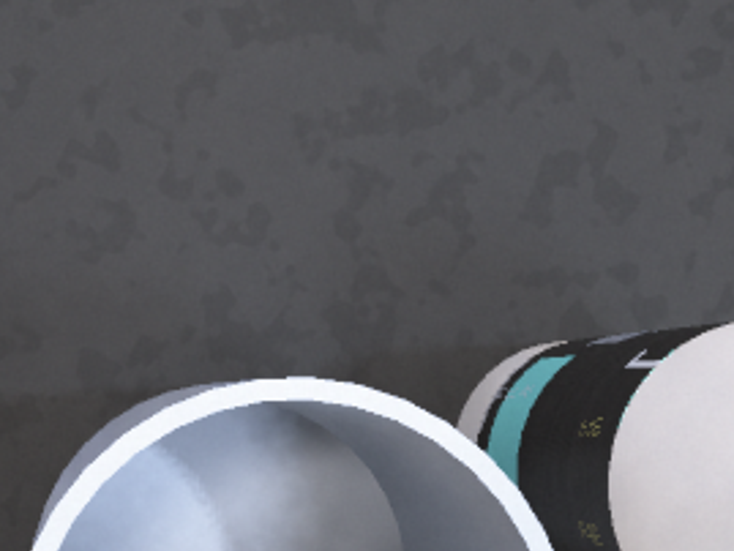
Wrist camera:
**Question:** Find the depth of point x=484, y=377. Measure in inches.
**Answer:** 10.4

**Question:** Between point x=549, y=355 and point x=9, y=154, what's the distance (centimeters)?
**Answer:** 11.3

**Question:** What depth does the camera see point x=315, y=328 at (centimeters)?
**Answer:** 25.7

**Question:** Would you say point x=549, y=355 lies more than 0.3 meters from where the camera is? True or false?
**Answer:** false

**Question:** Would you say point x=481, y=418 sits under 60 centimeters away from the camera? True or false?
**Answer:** true

